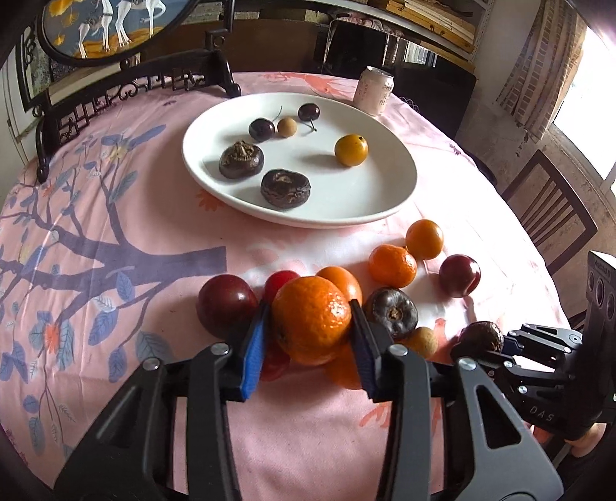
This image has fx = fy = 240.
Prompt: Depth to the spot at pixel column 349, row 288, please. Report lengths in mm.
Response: Around 141 millimetres

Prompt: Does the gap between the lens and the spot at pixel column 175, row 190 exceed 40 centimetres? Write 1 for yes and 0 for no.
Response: 0

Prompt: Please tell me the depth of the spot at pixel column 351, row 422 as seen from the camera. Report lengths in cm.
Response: Around 11.8 centimetres

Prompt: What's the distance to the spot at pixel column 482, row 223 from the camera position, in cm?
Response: Around 26.1 centimetres

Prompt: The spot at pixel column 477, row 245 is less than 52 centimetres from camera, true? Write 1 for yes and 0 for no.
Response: 1

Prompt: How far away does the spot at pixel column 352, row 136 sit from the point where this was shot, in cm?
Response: Around 23.3 centimetres

